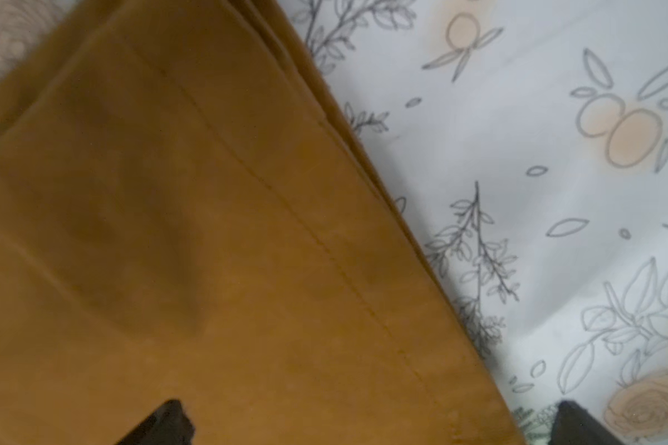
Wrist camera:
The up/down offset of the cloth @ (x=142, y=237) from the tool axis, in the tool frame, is 3.6cm up.
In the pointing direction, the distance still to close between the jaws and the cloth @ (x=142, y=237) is 2.4cm.
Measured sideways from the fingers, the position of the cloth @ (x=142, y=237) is 6.2cm left.
